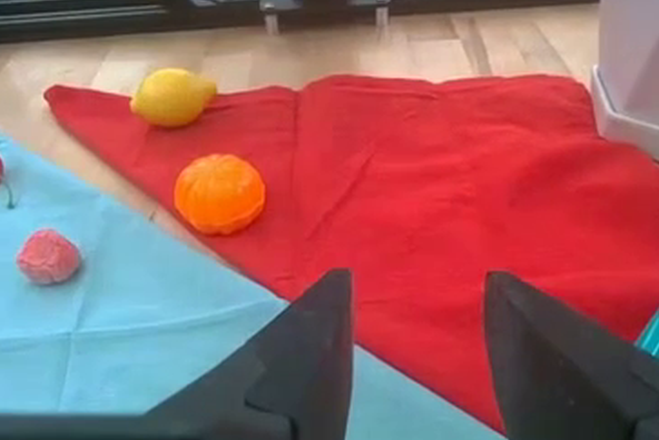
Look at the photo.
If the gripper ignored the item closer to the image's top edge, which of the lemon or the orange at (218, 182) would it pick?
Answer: The orange
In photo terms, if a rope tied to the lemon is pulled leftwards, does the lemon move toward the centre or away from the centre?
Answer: Away from the centre
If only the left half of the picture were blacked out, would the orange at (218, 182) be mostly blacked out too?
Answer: Yes
